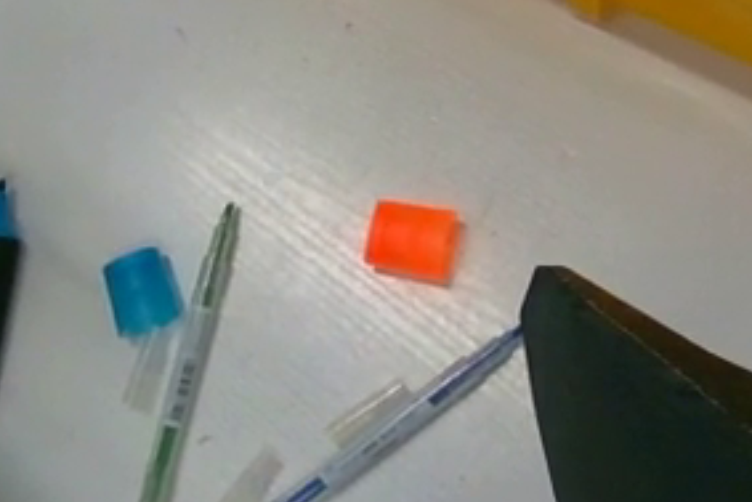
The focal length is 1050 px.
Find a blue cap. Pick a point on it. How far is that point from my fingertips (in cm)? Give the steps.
Where the fingertips would meet: at (223, 288), depth ≈ 14.9 cm
Blue cap: at (144, 293), depth ≈ 42.4 cm
Forward = object depth - fingertip depth = 42.4 - 14.9 = 27.5 cm
Right of the fingertips ≈ -4.3 cm
Down from the fingertips ≈ 3.7 cm
Total distance = sqrt(forward^2 + right^2 + down^2) = sqrt(27.5^2 + (-4.3)^2 + 3.7^2) = 28.1 cm
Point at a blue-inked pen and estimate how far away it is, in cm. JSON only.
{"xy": [469, 373], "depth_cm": 37.7}
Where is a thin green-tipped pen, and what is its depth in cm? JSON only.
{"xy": [216, 269], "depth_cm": 42.3}
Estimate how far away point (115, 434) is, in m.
0.416
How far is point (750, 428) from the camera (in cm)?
8.6
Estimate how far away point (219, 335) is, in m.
0.416
